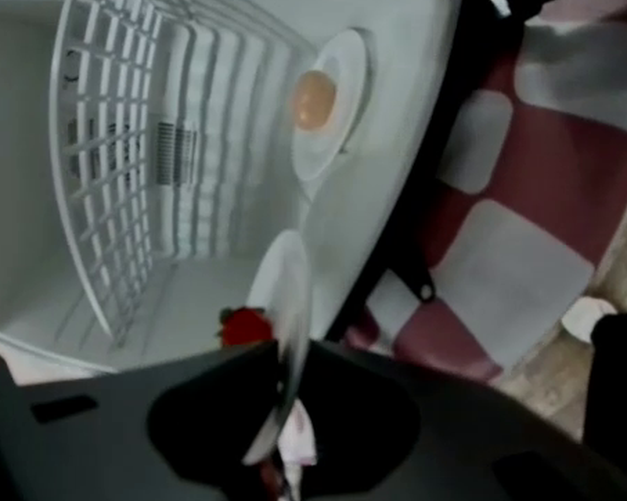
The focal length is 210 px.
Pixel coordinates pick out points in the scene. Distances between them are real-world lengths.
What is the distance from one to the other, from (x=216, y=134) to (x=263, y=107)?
0.232 ft

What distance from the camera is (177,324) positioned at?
215 millimetres

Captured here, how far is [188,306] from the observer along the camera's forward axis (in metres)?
0.241

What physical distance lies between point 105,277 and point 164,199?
15.6cm

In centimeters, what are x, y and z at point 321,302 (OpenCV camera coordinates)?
(0.8, 4.7, 18.9)

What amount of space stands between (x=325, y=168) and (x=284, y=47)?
177 millimetres

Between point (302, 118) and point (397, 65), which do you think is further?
point (302, 118)

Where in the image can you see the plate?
(287, 320)

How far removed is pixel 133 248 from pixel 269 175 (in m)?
0.206

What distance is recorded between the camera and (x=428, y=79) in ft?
0.297

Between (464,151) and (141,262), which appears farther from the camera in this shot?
(141,262)

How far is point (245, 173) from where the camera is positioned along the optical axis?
0.268m

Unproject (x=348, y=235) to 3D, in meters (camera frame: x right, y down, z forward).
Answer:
(0.027, -0.011, 0.160)

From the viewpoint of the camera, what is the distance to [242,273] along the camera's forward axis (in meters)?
0.324

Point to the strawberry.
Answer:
(242, 327)

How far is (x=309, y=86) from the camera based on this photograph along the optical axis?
0.150 meters

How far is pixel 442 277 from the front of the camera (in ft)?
0.440

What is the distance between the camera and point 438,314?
13.4 cm

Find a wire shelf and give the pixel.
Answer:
(119,154)

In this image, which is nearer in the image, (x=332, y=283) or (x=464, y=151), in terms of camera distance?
(x=464, y=151)
